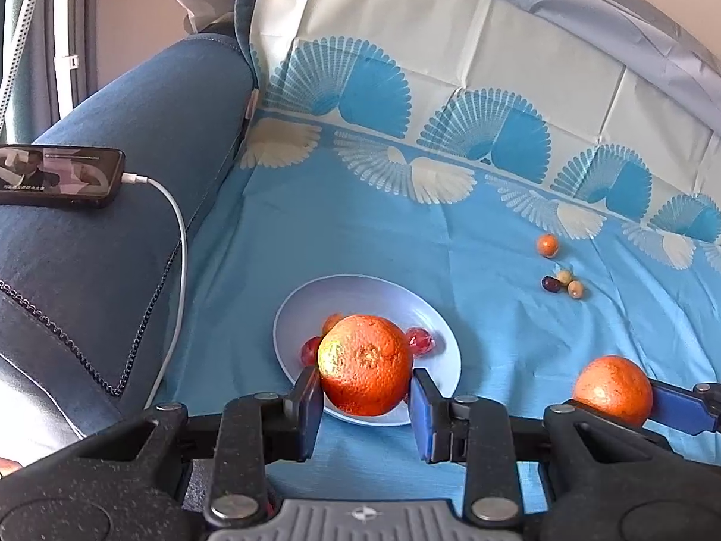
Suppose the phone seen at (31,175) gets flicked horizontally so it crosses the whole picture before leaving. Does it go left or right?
right
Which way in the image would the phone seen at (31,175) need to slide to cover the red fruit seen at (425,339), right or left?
right
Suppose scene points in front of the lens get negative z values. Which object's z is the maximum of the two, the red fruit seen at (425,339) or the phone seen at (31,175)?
the phone
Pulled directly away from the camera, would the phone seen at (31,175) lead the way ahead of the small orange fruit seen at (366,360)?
yes
